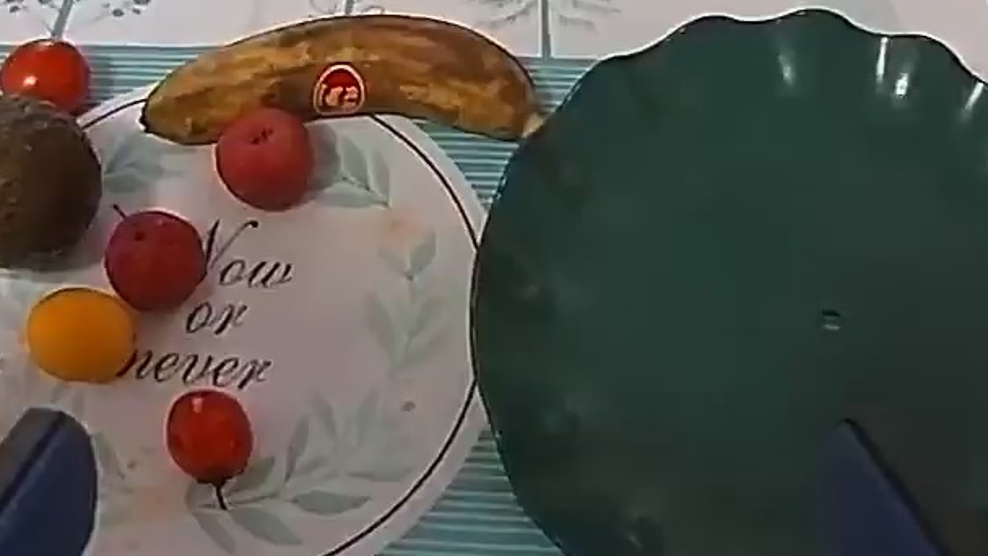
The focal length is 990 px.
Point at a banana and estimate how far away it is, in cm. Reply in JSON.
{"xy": [437, 72], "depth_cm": 35.3}
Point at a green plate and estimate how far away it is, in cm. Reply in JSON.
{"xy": [772, 233], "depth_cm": 33.4}
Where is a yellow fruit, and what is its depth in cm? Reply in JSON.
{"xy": [77, 329], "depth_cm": 30.2}
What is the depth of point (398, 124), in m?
0.375
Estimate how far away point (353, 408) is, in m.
0.312
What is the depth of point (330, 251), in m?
0.345
